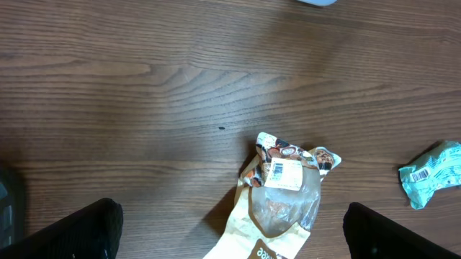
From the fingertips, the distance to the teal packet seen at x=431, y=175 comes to 17.0 inches.
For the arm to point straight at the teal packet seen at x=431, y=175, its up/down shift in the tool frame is 6.2 inches down.
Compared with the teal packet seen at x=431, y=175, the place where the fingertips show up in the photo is lower.
